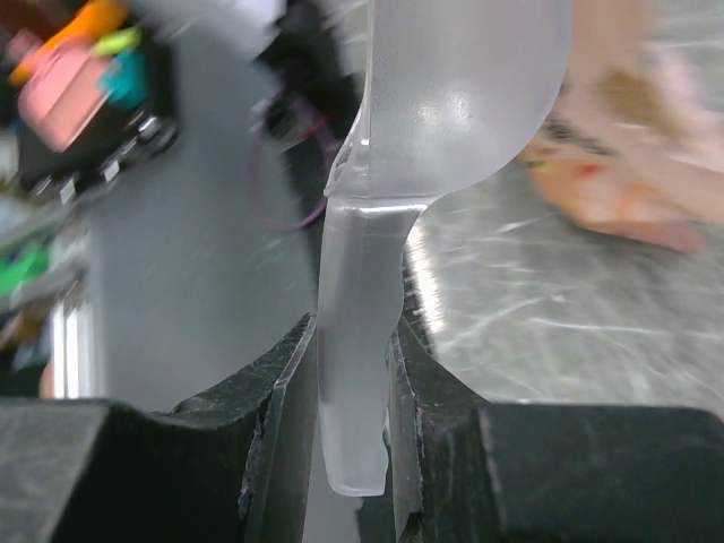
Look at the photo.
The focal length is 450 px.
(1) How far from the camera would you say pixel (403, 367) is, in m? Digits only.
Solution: 0.099
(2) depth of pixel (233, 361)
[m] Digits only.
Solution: 0.556
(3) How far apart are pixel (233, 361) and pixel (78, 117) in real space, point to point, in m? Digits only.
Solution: 0.458
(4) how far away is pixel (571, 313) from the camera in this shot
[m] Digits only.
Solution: 0.426
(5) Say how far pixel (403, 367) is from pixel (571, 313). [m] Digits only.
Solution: 0.377
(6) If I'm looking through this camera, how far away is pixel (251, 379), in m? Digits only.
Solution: 0.091
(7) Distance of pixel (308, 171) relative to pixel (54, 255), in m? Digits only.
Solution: 0.493
